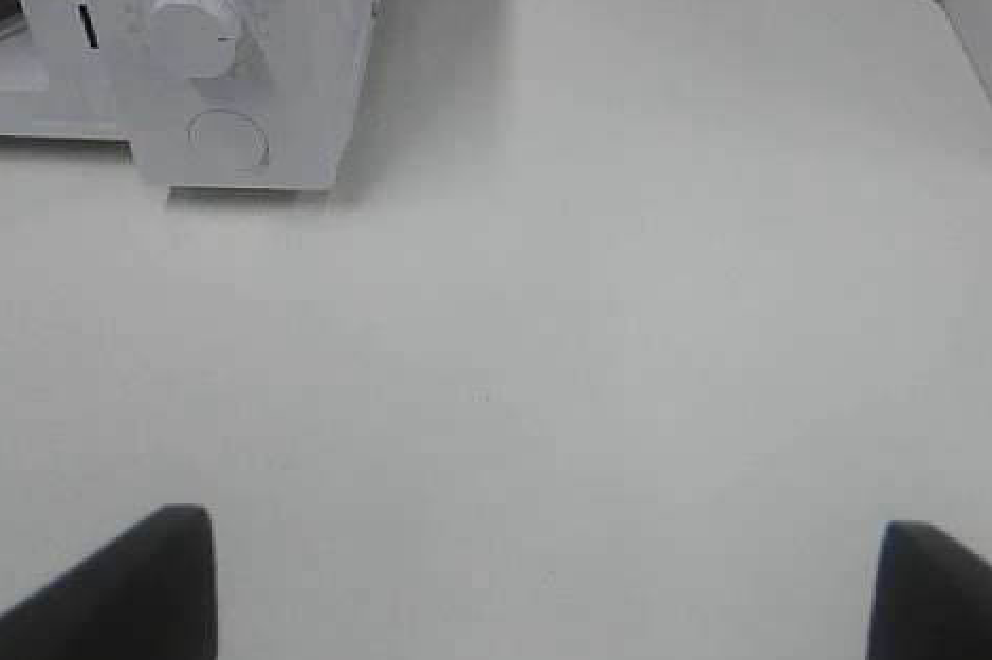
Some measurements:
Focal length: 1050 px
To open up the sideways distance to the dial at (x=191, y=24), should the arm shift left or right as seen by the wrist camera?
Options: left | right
right
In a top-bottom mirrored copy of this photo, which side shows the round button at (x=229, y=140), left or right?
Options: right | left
left
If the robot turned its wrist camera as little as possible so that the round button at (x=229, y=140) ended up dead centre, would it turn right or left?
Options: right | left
left
